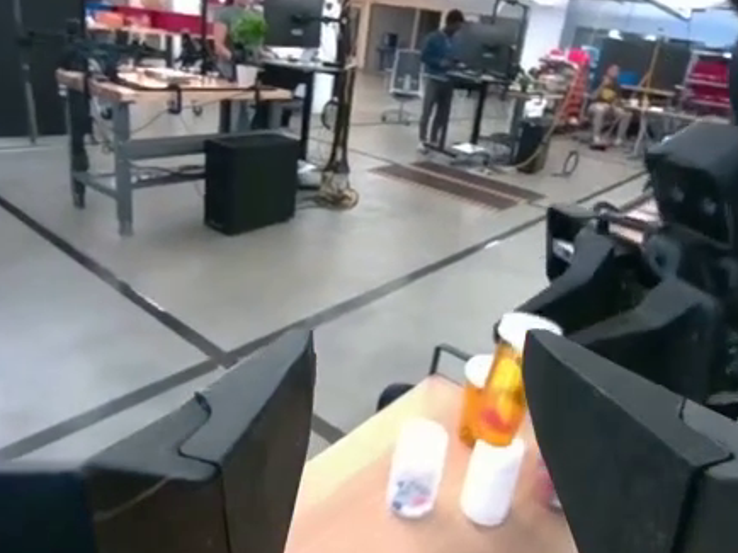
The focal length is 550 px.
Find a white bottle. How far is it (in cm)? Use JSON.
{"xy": [495, 465], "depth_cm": 36.4}
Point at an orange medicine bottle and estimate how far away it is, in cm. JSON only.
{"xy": [502, 402], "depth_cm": 23.6}
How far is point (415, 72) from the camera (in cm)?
622.5
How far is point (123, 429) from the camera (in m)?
1.825
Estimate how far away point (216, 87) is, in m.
3.471
